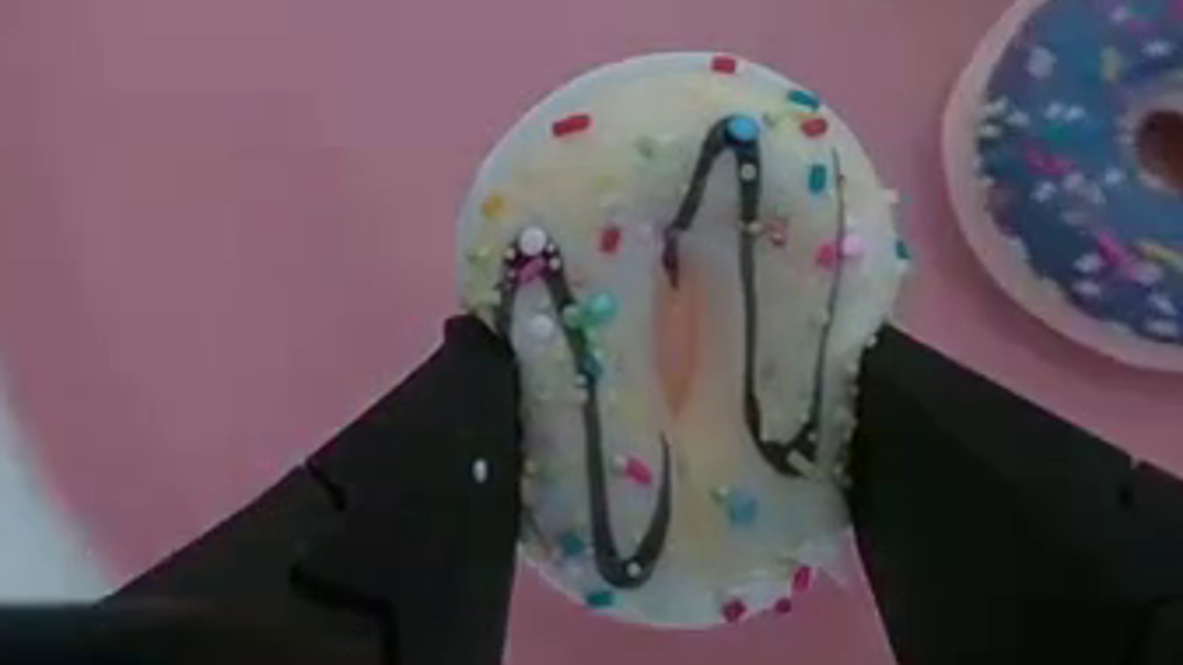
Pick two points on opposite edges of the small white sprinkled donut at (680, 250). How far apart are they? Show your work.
Real size: about 5.0 cm
Opposite edges: (633, 59), (765, 611)
Size in the image = sqrt((765 - 633)^2 + (611 - 59)^2) = 568 px
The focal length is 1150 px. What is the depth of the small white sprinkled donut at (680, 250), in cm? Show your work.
Distance = focal length * real size / size in the image = 1150 * 5.0 / 568 = 10.1 cm
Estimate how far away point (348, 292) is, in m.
0.136
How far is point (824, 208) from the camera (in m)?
0.098
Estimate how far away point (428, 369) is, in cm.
9.5
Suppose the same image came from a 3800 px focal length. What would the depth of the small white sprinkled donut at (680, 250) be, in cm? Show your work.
Distance = focal length * real size / size in the image = 3800 * 5.0 / 568 = 33.5 cm
